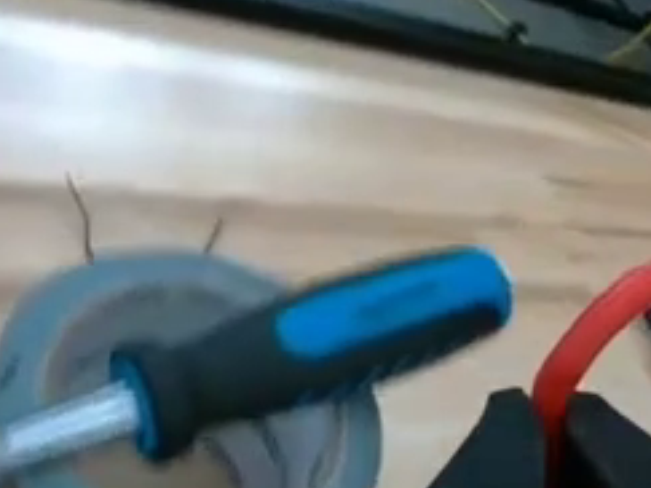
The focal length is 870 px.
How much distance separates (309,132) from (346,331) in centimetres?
24.9

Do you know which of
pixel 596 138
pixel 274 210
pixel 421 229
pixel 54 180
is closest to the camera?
pixel 54 180

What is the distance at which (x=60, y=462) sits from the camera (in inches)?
8.28

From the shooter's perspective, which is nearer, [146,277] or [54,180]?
[146,277]

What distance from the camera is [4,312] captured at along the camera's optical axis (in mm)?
324

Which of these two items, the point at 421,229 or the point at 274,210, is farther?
the point at 421,229

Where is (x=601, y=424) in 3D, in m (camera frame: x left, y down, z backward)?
(-0.030, 0.019, -0.089)

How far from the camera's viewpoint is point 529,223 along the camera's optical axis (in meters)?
0.504

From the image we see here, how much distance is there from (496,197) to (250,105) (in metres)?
0.153

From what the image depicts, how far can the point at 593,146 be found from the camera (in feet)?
1.994

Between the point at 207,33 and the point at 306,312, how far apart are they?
29.4 cm

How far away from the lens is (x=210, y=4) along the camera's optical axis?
1.648 feet

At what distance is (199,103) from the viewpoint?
45.1 centimetres

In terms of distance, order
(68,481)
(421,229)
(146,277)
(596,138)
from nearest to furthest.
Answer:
(68,481)
(146,277)
(421,229)
(596,138)

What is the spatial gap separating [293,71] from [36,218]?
0.196m

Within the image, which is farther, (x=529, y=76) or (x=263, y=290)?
(x=529, y=76)

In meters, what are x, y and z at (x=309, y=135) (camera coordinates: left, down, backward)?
(0.007, -0.057, -0.470)

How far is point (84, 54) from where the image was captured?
17.26 inches

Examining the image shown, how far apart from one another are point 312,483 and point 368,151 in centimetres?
27.2

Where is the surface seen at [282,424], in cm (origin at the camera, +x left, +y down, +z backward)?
(1.1, 5.1, -24.6)

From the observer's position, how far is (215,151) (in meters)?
0.430

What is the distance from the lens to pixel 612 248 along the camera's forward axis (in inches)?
20.69

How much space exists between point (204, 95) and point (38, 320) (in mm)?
238
